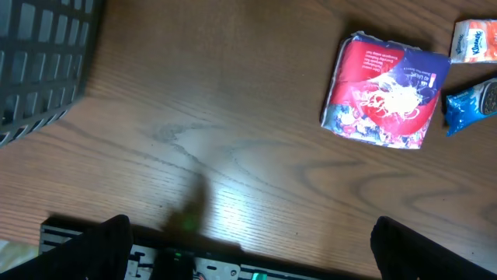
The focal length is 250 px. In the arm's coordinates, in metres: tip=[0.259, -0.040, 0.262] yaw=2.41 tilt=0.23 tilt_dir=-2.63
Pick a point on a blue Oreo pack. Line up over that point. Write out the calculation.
Blue Oreo pack: at (471, 106)
Spot straight below the gripper: (234, 119)
Error right in the image ≈ 0.329 m
Error up in the image ≈ 0.024 m
Image right, in the arm's axes = (cos(yaw), sin(yaw)) = (cos(2.41), sin(2.41)) = (-0.744, 0.668)
Image up, in the arm's axes = (-sin(yaw), cos(yaw)) = (-0.668, -0.744)
Move = error right × image right + error up × image up = 0.329 × (-0.744, 0.668) + 0.024 × (-0.668, -0.744) = (-0.261, 0.202) m
Target = tip + move = (0.259, -0.040) + (-0.261, 0.202) = (-0.002, 0.162) m
Length of the move = √((-0.261)² + 0.202²) = 0.330 m
Already lined up (within 0.02 m)? 0.330 ≥ 0.02, so no
